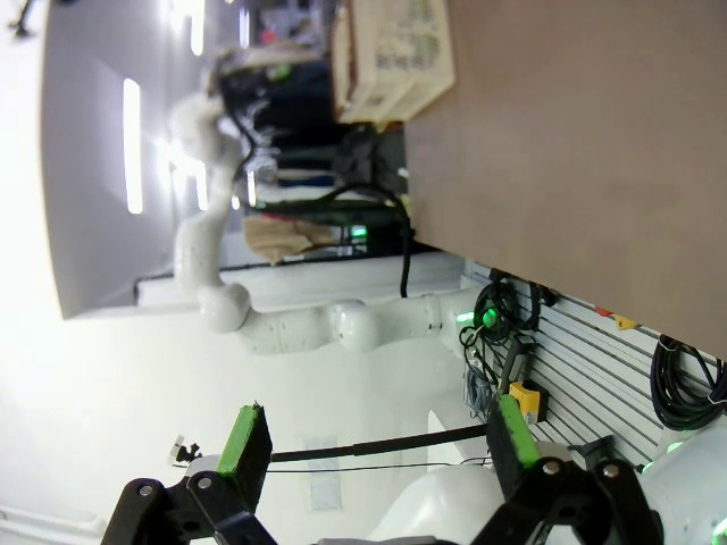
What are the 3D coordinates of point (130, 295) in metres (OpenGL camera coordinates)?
(-1.443, -0.085, -2.225)

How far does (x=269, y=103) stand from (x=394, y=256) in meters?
0.92

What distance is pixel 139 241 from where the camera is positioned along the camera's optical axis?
8.016ft

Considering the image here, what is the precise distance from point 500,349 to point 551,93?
0.60 metres

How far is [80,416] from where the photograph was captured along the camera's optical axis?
1.88 metres

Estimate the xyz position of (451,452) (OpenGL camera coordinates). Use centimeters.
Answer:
(23.1, -47.6, -107.3)

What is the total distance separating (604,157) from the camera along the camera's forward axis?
377 mm

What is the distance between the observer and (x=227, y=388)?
1878 millimetres

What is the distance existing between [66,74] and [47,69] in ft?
0.51

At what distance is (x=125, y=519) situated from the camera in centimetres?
8.7

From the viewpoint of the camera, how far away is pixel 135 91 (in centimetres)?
225.1

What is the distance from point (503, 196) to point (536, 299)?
24.1 centimetres

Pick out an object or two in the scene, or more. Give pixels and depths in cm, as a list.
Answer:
- brown bench (591, 147): 39.8 cm

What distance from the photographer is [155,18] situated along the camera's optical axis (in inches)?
89.75

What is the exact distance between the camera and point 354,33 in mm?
679

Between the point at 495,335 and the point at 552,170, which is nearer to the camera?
the point at 552,170

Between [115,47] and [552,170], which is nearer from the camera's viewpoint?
[552,170]

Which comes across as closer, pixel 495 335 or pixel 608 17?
pixel 608 17
